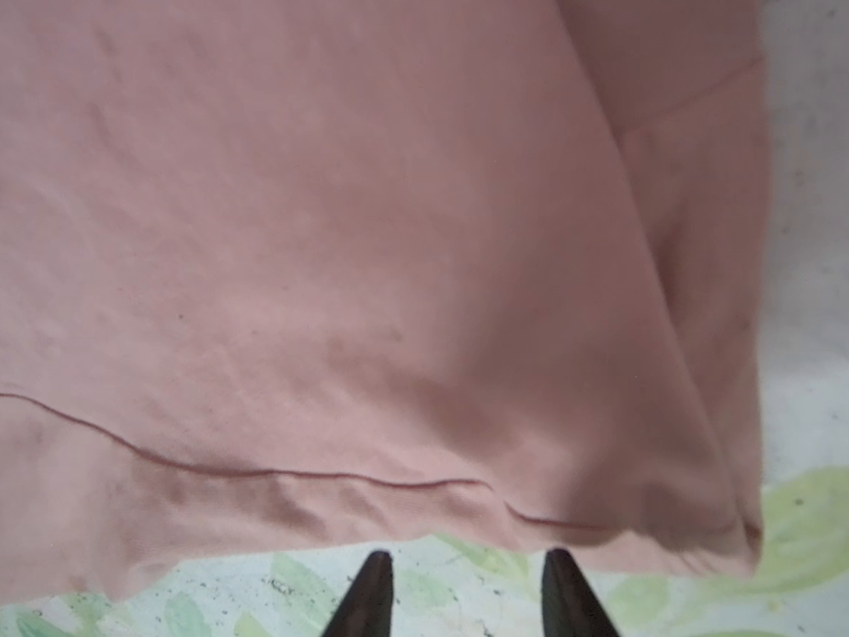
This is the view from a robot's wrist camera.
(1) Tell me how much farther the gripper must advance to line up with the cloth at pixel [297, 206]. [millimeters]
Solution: 34 millimeters
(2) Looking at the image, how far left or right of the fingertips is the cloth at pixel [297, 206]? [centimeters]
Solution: Left 3.3 centimeters
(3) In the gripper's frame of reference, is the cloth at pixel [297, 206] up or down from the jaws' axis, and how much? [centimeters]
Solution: Up 6.0 centimeters
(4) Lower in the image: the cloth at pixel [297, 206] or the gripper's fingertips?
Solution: The gripper's fingertips
